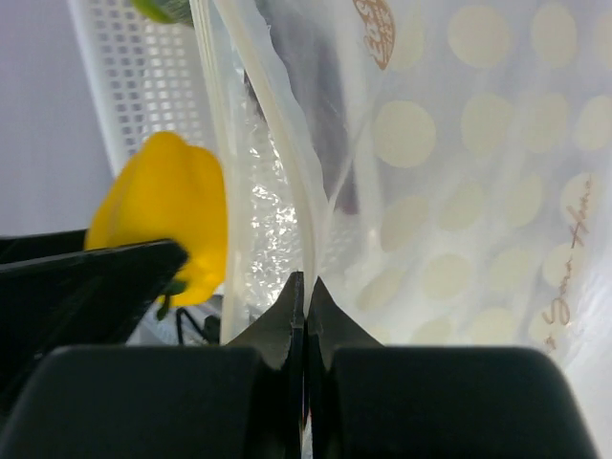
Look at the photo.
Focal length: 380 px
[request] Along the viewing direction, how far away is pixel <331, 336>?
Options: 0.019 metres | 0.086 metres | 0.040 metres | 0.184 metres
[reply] 0.086 metres
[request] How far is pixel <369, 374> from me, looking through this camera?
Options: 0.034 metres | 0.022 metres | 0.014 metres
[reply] 0.034 metres
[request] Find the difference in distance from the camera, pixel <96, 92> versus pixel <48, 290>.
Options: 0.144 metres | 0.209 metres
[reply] 0.209 metres
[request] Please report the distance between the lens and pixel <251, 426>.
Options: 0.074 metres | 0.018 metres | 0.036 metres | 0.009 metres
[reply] 0.036 metres
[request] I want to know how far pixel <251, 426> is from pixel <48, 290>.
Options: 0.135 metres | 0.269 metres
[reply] 0.135 metres
